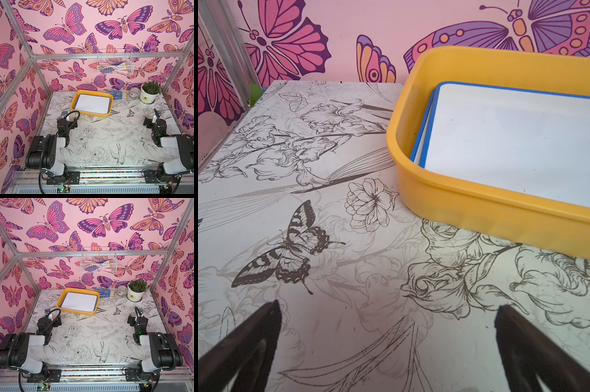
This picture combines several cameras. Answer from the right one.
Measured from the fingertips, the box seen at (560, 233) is 14.2 centimetres away.
